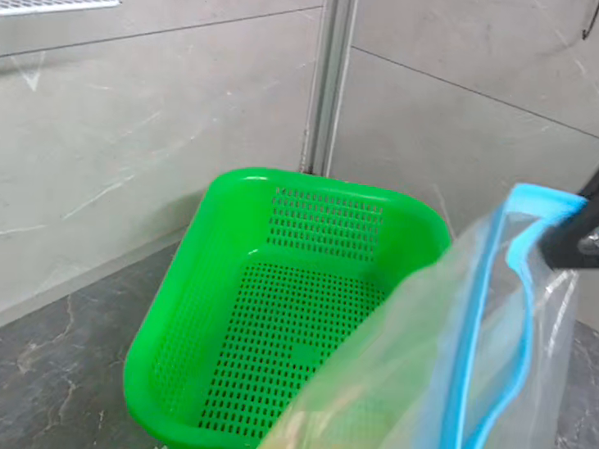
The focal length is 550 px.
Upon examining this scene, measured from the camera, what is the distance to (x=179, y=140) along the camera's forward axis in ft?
2.238

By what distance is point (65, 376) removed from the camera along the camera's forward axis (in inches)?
19.29

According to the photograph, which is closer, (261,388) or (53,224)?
(261,388)

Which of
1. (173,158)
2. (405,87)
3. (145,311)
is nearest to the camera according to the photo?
(145,311)

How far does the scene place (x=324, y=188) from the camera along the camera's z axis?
64.5 centimetres

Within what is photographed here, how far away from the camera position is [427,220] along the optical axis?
607 mm

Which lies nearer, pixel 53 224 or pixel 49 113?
pixel 49 113

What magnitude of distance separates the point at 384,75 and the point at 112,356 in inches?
21.13

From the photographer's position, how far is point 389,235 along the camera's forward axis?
0.644m

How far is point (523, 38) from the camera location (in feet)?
2.259

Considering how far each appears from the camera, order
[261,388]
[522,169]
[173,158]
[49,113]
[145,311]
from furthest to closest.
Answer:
[522,169], [173,158], [145,311], [49,113], [261,388]

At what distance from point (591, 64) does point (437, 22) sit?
200mm

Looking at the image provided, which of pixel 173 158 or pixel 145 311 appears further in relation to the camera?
pixel 173 158

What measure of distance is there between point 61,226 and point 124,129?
12.0cm

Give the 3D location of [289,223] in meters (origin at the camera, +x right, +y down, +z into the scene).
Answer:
(-0.011, 0.001, 0.662)

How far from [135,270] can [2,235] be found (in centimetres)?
14.1

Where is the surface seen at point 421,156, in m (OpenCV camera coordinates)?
(0.182, -0.092, 0.828)

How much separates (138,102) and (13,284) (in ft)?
0.730

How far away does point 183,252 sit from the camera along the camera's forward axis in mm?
502

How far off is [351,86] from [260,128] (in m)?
0.169

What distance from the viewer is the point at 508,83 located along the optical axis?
2.352ft

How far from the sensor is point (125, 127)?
613 mm

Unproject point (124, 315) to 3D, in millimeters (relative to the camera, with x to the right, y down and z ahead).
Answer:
(-181, 90, 568)
